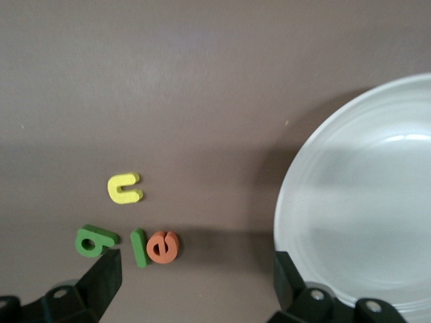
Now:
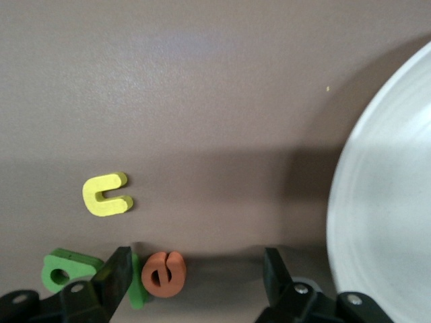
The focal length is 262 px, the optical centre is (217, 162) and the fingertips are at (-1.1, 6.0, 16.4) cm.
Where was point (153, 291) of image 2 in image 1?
[154, 258]
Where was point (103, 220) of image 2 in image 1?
[121, 206]
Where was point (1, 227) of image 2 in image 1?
[47, 206]
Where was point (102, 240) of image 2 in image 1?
[119, 220]
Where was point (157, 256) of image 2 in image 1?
[158, 234]
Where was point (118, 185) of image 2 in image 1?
[133, 182]
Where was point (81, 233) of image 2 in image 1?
[104, 214]
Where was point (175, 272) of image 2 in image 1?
[170, 246]
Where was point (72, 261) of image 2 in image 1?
[97, 234]
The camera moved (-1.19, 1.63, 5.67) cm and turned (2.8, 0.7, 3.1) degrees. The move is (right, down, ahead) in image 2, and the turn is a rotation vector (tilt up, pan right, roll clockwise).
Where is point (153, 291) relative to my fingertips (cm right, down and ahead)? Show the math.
Match in image 1: (154, 258)
Lens distortion: small
Without the rotation = (154, 258) rotated by (-2.8, -0.7, -3.1) degrees = (155, 277)
Parallax in y = 277 - 291 = -14 px
Pixels from centre = 277 - 162 = 115 px
Depth = (focal length * move down - pixels from centre * move ahead) / parallax = (262 * 1.63 - 115 * 5.67) / (-14) = (427.06 - 652.05) / (-14) = -224.99 / (-14) = 16.1 cm
Right of the camera = (x - centre x) * depth / focal length = (153 - 217) * 16.1 / 262 = -3.9 cm
Down from the camera = (y - centre y) * depth / focal length = (291 - 162) * 16.1 / 262 = 7.9 cm
From the fingertips = (right, down, depth) - fingertips = (-3.9, 7.9, 16.1) - (-1.1, 6.0, 16.4) = (-2.8, 1.9, -0.3) cm
Is that point where the fingertips would close? no
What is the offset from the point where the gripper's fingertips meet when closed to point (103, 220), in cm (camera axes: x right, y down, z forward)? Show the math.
Match in image 1: (121, 206)
Lens distortion: small
Without the rotation = (121, 206) rotated by (-2.8, -0.7, -3.1) degrees = (119, 225)
Parallax in x = 119 - 103 = 16 px
Pixels from centre = 119 - 217 = -98 px
Depth = (focal length * move right - pixels from centre * move ahead) / parallax = (262 * (-1.19) - (-98) * 5.67) / 16 = (-311.78 - (-555.66)) / 16 = 243.88 / 16 = 15.2 cm
Right of the camera = (x - centre x) * depth / focal length = (103 - 217) * 15.2 / 262 = -6.6 cm
Down from the camera = (y - centre y) * depth / focal length = (220 - 162) * 15.2 / 262 = 3.4 cm
From the fingertips = (right, down, depth) - fingertips = (-6.6, 3.4, 15.2) - (-1.1, 6.0, 16.4) = (-5.5, -2.6, -1.2) cm
Is that point where the fingertips would close? no
